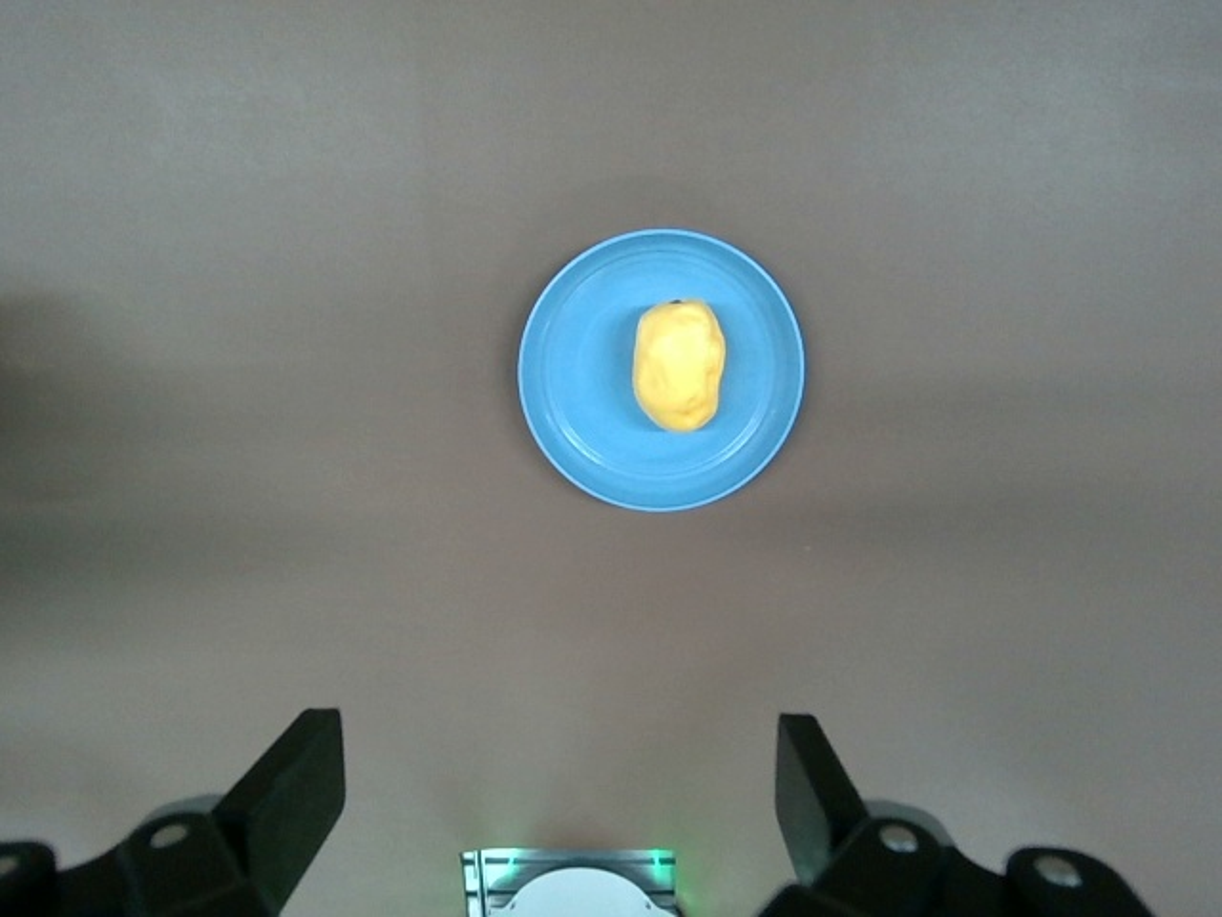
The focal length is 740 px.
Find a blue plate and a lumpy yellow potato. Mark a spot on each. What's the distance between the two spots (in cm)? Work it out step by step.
Blue plate: pixel (587, 421), depth: about 53.3 cm
Lumpy yellow potato: pixel (680, 342), depth: about 47.1 cm
Offset across the image: about 7.7 cm
Depth offset = 53.3 - 47.1 = 6.2 cm
Straight-line distance = sqrt(offset across the image^2 + depth offset^2) = sqrt(7.7^2 + 6.2^2) = 9.9 cm
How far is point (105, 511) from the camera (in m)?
0.569
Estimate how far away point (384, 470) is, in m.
0.555
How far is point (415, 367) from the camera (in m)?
0.532
